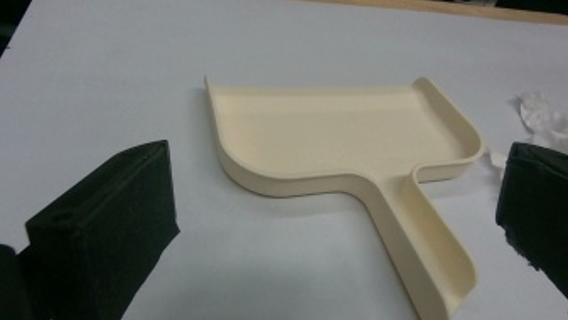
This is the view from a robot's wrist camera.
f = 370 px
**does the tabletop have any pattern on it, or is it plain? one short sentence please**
the tabletop looks plain, with no obvious pattern.

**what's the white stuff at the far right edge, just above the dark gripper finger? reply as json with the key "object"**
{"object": "crumpled white paper or tissue"}

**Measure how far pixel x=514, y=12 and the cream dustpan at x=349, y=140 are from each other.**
Pixel x=514, y=12 and the cream dustpan at x=349, y=140 are 54 centimetres apart.

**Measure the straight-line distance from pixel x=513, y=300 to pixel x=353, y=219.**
The real-world distance between pixel x=513, y=300 and pixel x=353, y=219 is approximately 9 centimetres.

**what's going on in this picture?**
a cream dustpan lies on a pale table between two dark gripper fingers, with some crumpled white paper off to the right.

